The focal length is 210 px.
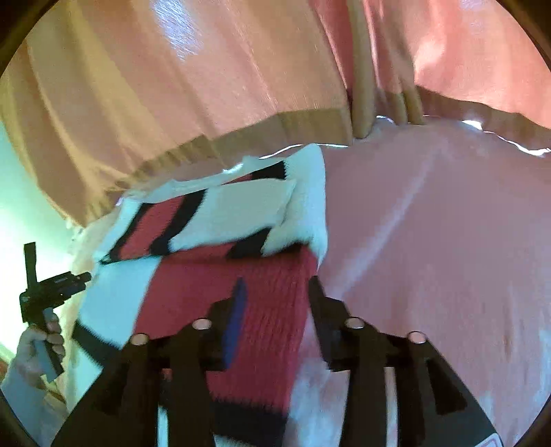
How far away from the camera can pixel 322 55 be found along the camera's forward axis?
0.753ft

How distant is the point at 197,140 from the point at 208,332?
0.439 m

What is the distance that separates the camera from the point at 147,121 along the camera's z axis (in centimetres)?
35.9

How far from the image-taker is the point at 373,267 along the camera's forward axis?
0.180 meters

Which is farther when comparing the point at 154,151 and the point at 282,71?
the point at 154,151

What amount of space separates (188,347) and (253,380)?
9.1cm

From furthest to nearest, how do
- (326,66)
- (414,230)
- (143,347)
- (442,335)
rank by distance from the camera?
1. (326,66)
2. (414,230)
3. (442,335)
4. (143,347)

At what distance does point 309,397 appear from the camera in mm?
124

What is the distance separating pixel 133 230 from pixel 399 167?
0.461m

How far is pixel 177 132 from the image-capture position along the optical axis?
0.394 m

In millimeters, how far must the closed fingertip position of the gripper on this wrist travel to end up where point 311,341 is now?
71

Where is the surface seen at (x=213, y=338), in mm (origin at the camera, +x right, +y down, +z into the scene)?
(-25, 45, 76)

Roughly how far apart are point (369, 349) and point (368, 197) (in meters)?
0.207

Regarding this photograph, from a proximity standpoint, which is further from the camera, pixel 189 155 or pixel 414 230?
pixel 189 155

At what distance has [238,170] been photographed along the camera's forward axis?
37.6cm

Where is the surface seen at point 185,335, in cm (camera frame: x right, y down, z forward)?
(-3.6, 4.3, 7.3)

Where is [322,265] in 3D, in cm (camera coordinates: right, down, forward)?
(4.8, 3.6, 20.5)

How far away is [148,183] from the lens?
1.643ft

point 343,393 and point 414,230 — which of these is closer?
point 343,393

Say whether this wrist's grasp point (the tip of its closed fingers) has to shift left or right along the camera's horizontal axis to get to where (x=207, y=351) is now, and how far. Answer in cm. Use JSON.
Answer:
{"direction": "left", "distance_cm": 2.7}

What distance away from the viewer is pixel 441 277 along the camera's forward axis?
143 mm

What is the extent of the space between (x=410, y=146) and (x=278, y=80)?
0.236m

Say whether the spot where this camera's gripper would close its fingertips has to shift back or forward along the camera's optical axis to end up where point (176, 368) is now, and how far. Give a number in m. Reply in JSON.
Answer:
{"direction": "back", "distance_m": 0.074}

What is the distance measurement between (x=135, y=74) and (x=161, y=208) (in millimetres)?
290

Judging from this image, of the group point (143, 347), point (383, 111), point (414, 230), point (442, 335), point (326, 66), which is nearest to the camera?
point (143, 347)

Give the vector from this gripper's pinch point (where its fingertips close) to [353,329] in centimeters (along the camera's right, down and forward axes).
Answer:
(3.2, 0.4, -5.4)

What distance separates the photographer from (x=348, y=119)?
314mm
